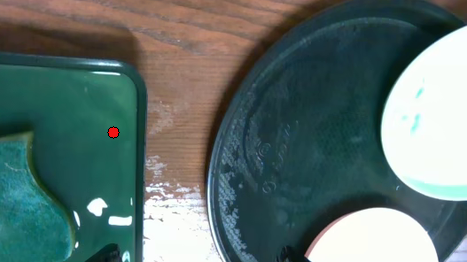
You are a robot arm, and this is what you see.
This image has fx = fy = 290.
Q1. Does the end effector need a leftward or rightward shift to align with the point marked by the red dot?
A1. Left

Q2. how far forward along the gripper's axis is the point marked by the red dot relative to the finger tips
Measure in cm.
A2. ~17.4 centimetres

